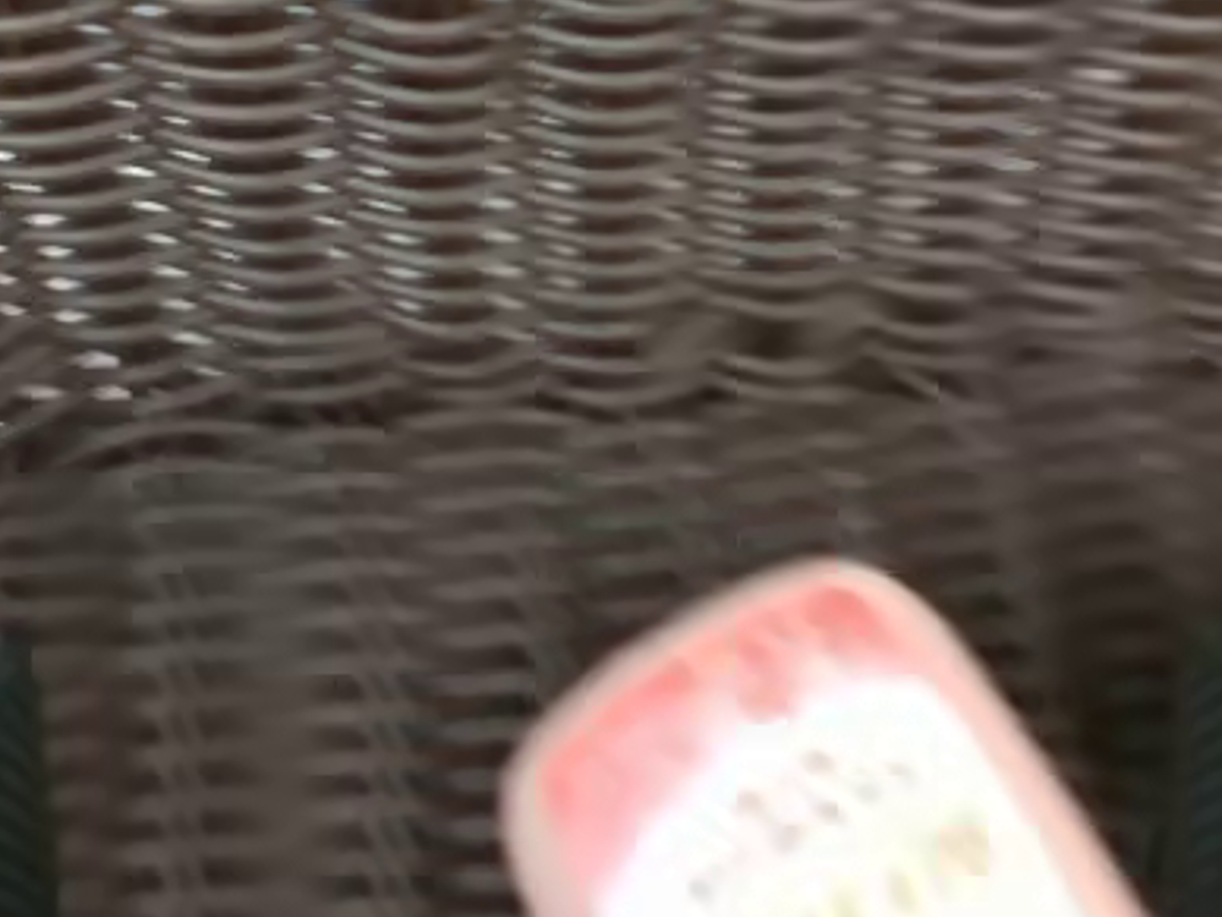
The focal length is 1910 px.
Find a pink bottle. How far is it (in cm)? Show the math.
Pixel: (792, 789)
Opposite edges: (511, 768), (1047, 768)
Size in pixels = 1047 − 511 = 536 px
Physical size ≈ 5.5 cm
Depth = focal length × physical size / size in pixels = 1910 × 5.5 / 536 = 19.6 cm
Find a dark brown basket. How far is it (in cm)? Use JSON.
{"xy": [288, 228], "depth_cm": 22.7}
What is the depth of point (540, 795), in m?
0.201
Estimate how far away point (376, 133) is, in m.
0.215
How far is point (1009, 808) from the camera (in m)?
0.189
